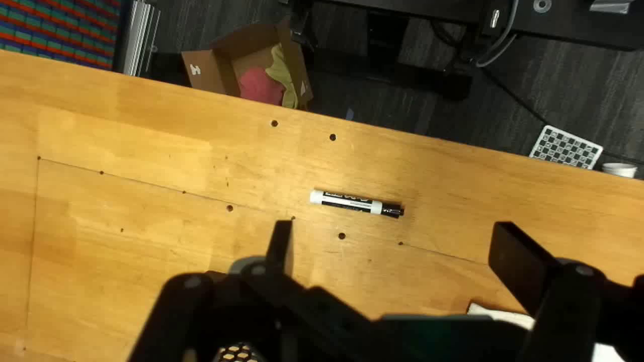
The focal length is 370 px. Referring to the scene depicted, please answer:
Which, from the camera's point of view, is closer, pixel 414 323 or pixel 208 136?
pixel 414 323

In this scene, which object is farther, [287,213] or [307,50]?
[307,50]

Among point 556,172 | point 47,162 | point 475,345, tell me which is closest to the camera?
point 475,345

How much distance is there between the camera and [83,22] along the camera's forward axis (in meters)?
1.19

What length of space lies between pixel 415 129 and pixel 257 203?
952mm

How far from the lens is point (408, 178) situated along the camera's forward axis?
47.3 cm

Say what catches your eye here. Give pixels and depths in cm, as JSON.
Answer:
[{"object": "black-and-white marker", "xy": [352, 201], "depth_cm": 47.0}]

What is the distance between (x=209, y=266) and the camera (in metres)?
0.52

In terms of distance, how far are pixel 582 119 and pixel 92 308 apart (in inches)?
58.03

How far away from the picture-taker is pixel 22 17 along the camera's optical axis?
3.258 ft

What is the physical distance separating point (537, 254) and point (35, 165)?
653 mm

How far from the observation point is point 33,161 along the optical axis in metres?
0.55

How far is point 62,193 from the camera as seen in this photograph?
544 millimetres

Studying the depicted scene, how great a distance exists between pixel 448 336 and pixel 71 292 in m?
0.64

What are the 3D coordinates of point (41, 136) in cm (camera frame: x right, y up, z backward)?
(-41.2, 6.9, -53.9)

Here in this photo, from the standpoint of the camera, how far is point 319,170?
0.49 metres

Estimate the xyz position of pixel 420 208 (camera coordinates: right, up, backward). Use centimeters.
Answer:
(12.5, -3.3, -47.5)

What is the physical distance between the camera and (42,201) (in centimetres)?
55.0
